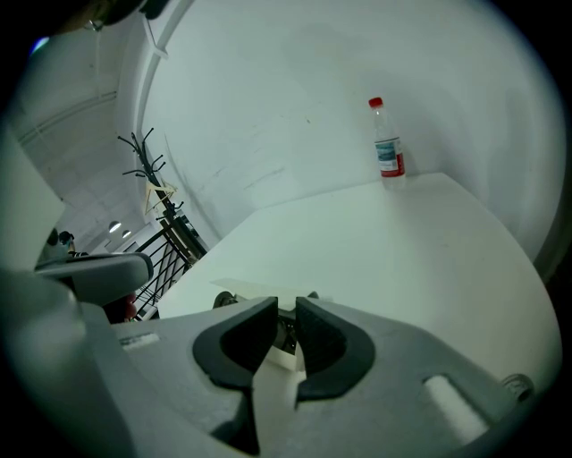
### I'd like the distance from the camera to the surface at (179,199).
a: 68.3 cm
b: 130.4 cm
b

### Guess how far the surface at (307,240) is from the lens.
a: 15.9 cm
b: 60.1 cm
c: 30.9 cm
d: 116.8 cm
c

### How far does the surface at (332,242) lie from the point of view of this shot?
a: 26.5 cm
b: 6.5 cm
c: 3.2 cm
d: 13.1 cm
a

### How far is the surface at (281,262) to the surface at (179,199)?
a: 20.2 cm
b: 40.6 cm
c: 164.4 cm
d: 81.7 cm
c

